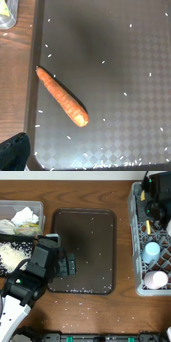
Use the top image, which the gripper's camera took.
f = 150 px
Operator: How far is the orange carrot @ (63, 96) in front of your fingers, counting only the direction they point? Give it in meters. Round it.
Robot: 0.15 meters
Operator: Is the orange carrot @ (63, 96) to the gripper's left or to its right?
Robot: left
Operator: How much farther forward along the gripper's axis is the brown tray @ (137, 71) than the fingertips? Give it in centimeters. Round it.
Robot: 22 centimeters
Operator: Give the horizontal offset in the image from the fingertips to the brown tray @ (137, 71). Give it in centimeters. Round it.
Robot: 8 centimeters to the right
